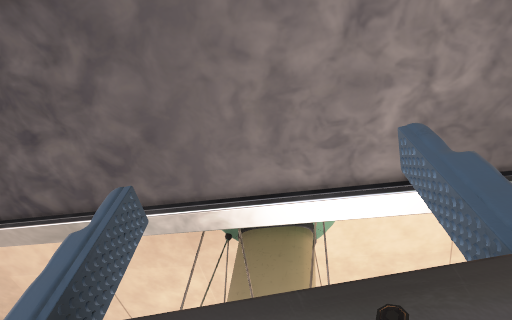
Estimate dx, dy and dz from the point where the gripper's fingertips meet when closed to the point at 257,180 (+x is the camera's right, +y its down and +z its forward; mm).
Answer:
(-2, 19, 311)

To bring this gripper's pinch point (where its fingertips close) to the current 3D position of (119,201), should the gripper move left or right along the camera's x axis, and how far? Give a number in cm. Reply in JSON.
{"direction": "left", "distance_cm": 5.8}

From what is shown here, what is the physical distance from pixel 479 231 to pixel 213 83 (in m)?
0.335

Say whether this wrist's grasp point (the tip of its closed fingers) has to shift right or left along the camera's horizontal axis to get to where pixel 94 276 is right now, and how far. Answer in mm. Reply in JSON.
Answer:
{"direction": "left", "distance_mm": 55}

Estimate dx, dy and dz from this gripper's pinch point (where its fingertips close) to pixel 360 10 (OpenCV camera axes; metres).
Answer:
(0.093, -0.145, 0.181)

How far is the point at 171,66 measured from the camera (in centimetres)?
38.6

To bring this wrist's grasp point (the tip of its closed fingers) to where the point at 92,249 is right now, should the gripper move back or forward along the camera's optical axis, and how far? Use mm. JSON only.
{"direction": "back", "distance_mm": 34}

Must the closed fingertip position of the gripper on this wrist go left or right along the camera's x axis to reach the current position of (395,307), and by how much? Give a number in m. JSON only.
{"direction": "right", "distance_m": 0.018}

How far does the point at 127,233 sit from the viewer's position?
141 millimetres

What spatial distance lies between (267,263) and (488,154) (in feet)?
2.842

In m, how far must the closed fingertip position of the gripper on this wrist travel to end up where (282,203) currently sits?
0.309

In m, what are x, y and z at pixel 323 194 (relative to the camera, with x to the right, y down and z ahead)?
(0.084, 0.043, 0.451)

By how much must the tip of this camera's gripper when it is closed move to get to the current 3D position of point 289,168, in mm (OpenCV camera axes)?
(38, 3, 294)

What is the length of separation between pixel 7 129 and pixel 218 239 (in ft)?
4.467

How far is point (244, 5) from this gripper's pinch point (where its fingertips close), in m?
0.245

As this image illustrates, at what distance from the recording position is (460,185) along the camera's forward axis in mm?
100

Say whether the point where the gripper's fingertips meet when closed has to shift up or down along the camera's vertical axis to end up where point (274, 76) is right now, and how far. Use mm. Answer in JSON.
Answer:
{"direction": "up", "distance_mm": 95}

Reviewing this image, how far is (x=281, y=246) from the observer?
1.217m

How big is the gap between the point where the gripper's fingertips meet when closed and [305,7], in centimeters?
24.2

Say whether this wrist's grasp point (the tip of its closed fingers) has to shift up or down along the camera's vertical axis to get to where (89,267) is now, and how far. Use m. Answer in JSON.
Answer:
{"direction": "down", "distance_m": 0.027}
